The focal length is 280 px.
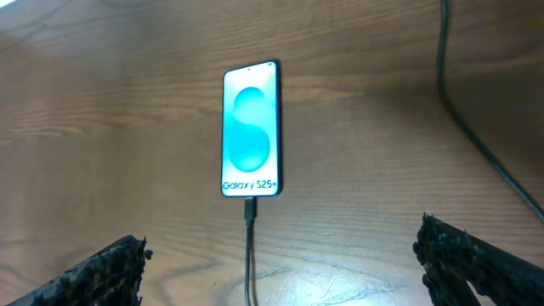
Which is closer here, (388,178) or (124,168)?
(388,178)

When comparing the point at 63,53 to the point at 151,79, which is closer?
the point at 151,79

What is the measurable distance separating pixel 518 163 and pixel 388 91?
121 mm

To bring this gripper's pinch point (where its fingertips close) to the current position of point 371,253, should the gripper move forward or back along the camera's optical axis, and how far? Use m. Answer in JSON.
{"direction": "forward", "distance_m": 0.164}

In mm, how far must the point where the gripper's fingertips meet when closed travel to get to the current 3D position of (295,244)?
205

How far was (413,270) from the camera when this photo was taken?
0.087 metres

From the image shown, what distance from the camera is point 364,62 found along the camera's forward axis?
28.9cm

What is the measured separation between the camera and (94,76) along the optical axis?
1.571ft

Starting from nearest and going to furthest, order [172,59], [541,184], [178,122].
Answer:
[541,184] → [178,122] → [172,59]

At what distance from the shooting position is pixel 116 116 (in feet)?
1.435

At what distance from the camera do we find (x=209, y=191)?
34.3 cm

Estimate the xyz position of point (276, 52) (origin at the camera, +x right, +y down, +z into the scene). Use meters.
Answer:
(0.009, -0.121, 0.335)

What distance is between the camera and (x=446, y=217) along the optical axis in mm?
238

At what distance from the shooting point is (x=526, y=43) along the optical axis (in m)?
0.235

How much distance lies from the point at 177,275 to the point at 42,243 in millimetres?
295

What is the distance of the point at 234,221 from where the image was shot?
0.322 metres

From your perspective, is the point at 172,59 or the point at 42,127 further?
the point at 42,127

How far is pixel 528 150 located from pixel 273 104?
0.762ft

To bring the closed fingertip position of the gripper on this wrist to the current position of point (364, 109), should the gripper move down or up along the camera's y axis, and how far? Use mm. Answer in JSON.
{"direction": "up", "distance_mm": 78}

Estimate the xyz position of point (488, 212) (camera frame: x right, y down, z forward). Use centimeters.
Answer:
(18.2, 5.1, 22.7)

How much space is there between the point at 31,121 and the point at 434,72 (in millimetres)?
689

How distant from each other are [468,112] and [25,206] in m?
0.691

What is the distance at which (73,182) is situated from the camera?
456 millimetres

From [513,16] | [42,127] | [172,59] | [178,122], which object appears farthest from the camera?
[42,127]

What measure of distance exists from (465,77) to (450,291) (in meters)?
0.246

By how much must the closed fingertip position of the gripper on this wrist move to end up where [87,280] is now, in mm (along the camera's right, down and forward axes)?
(-46, -2, -24)

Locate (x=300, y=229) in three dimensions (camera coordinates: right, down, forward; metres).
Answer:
(0.033, 0.081, 0.289)
